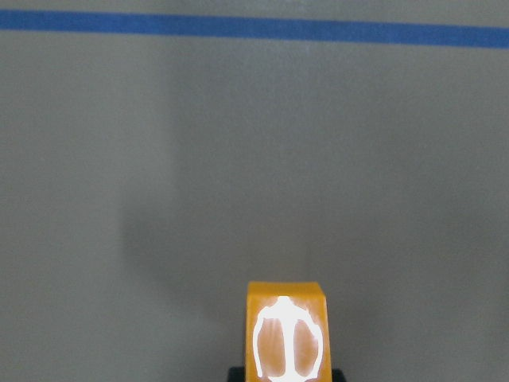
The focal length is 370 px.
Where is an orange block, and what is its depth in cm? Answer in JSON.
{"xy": [287, 326], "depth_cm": 13.7}
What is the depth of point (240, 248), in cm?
18.5
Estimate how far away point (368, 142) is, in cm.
18.1
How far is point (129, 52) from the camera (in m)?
0.184
